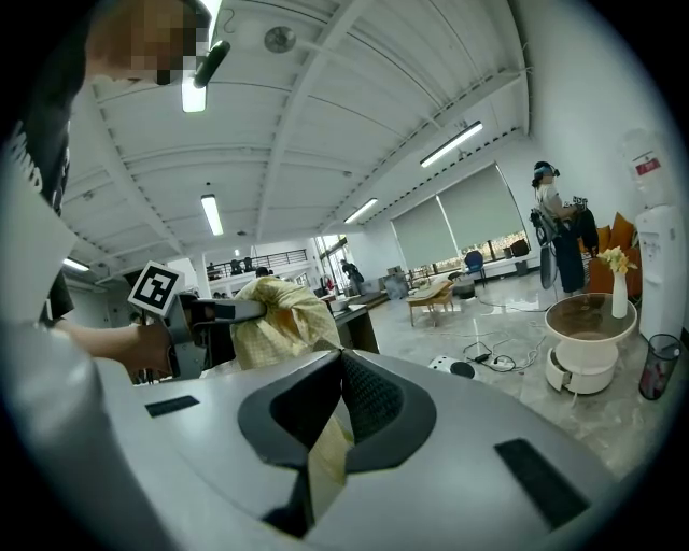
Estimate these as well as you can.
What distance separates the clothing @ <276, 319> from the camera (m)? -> Around 0.23 m
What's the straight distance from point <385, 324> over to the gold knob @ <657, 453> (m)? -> I don't see any gold knob in this image.
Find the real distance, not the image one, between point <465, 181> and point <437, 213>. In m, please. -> Around 1.06 m
